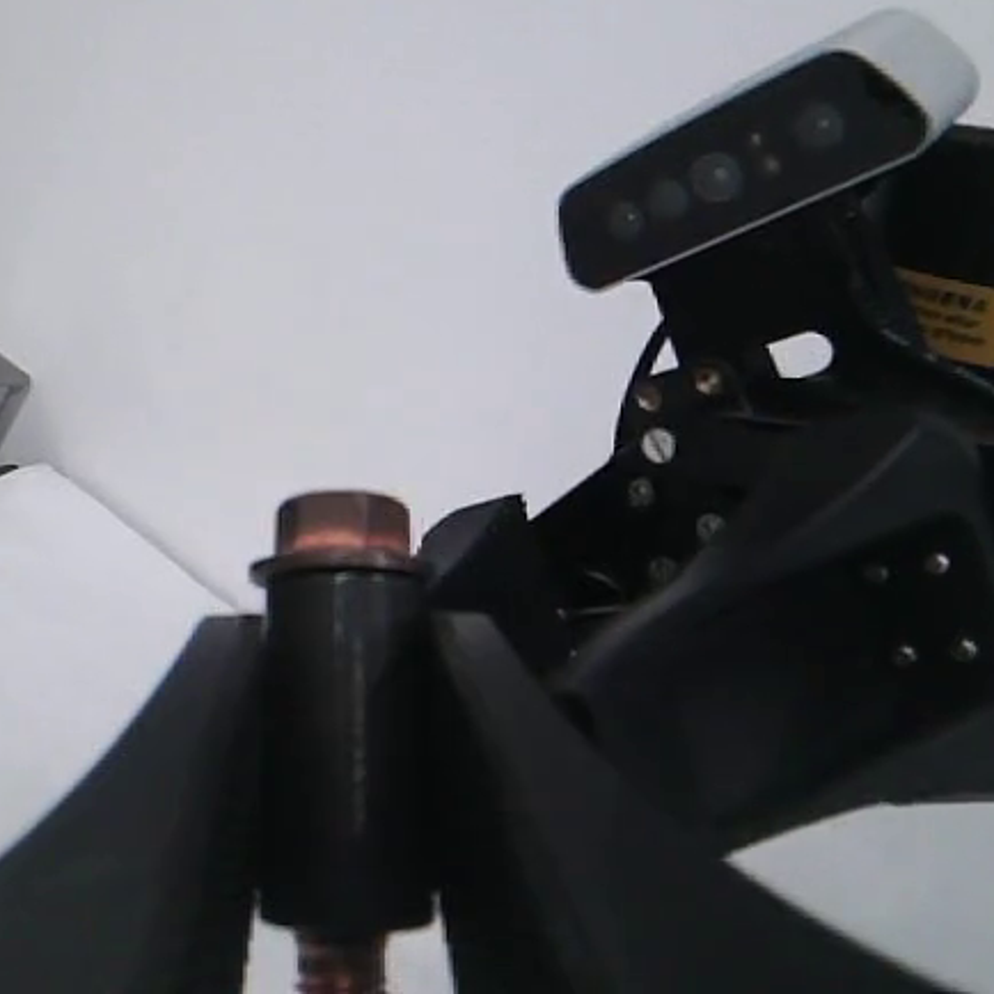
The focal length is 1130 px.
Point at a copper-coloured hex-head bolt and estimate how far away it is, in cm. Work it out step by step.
Location: (333, 518)
Edge pixels: (278, 522), (408, 522)
Span in pixels = 408 - 278 = 130 px
Actual span: about 1.4 cm
Distance = focal length * actual span / span in pixels = 1130 * 1.4 / 130 = 12.2 cm
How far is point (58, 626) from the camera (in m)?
0.711
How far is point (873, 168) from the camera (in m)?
0.178
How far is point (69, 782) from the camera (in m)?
0.587
